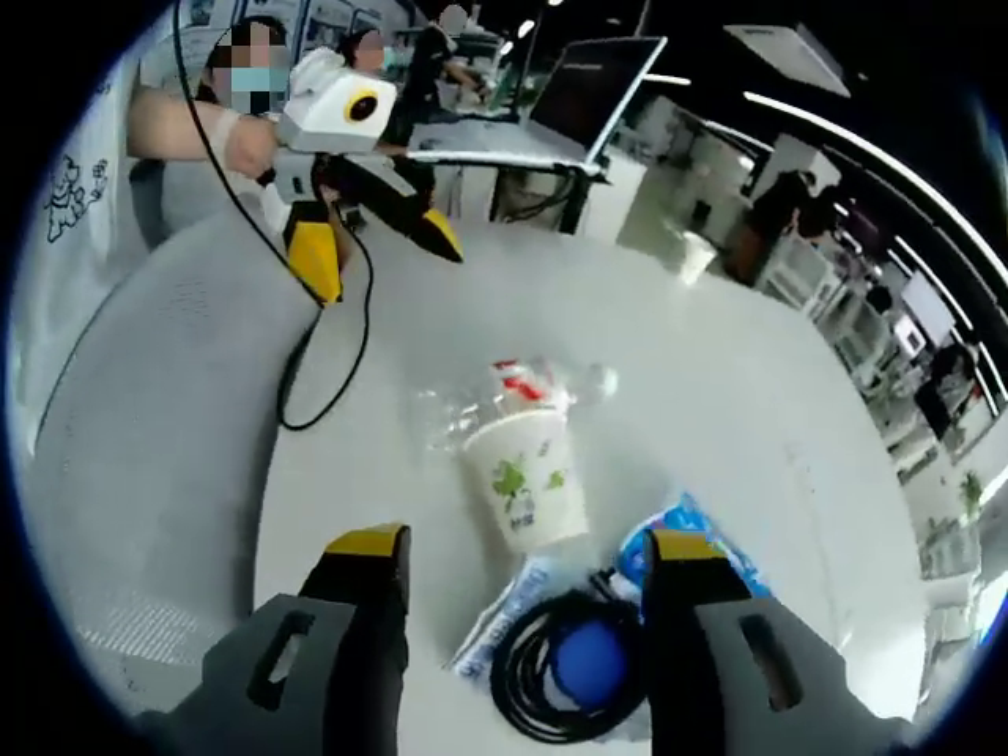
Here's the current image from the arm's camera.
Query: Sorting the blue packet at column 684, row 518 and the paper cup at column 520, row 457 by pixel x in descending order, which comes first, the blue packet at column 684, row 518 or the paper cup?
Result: the blue packet
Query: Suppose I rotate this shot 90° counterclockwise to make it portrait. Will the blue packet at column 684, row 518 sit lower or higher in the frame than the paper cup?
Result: higher
